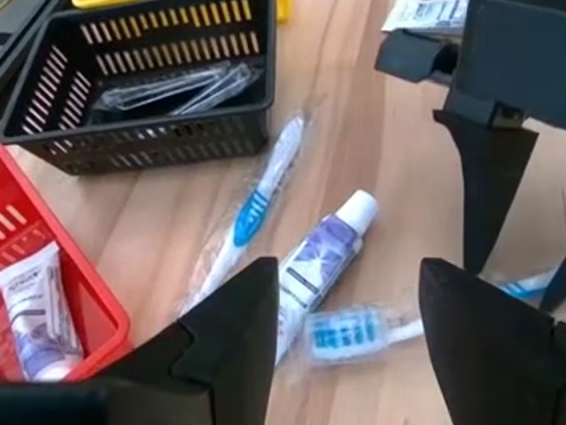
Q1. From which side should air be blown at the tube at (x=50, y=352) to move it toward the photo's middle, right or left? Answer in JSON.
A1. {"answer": "left"}

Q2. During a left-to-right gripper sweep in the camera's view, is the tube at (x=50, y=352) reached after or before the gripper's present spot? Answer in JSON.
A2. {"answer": "before"}

